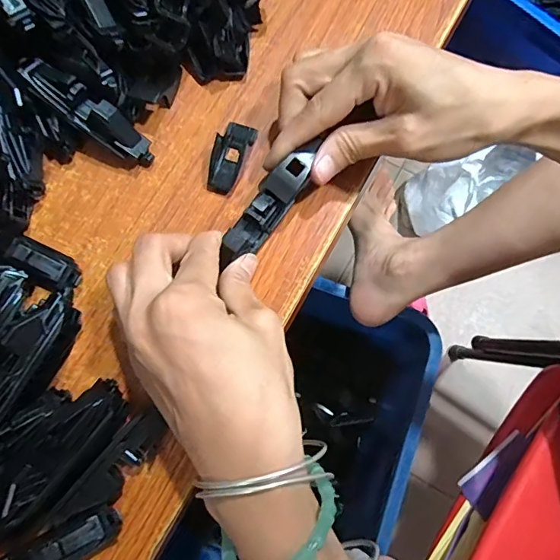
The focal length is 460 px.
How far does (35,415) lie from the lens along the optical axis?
8.38 inches

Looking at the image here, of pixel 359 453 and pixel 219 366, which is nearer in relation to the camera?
pixel 219 366

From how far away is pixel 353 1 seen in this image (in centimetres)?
28.7

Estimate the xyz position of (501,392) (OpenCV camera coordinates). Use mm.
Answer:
(384, 195, 792)

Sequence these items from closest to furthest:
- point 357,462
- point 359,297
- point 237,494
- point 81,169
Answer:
point 237,494, point 81,169, point 359,297, point 357,462

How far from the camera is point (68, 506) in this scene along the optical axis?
0.212 m

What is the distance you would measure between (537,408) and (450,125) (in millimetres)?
425

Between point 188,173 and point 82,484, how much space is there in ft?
0.562

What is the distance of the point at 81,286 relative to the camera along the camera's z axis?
0.832 ft

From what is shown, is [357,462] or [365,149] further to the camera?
[357,462]

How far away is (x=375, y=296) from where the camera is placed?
0.492 meters

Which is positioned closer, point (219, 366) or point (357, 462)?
point (219, 366)

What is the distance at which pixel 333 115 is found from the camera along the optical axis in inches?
8.85

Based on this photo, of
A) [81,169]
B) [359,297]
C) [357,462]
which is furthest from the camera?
[357,462]

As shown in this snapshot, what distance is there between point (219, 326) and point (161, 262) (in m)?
0.048

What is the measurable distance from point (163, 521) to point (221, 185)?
0.589 ft

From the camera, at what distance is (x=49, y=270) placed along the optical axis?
24.2 cm

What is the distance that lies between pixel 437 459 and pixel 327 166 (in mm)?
716

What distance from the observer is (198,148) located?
26.9cm

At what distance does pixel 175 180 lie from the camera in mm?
266

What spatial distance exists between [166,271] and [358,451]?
57.7 centimetres

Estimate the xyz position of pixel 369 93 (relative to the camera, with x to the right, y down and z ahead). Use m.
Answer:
(0.043, -0.089, 0.218)

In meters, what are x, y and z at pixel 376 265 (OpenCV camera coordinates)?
(0.104, -0.015, 0.491)
